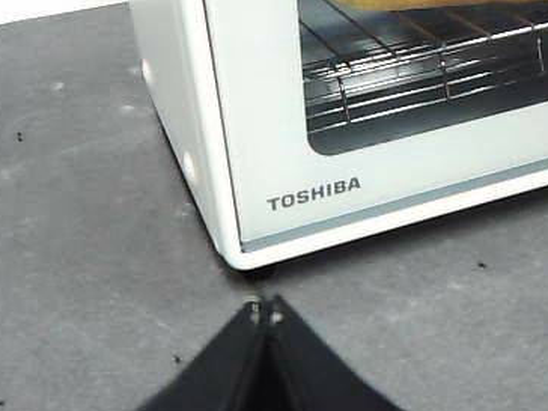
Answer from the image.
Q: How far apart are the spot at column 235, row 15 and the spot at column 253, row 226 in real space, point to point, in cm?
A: 9.0 centimetres.
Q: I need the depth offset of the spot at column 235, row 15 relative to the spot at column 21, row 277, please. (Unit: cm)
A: -10.8 centimetres.
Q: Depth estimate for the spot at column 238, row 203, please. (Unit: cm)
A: 27.4 centimetres.
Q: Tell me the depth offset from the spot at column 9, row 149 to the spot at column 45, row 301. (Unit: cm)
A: -12.9 centimetres.
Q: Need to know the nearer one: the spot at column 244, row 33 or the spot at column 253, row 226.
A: The spot at column 244, row 33.
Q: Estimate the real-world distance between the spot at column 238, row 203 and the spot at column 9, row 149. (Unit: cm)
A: 24.1 centimetres.
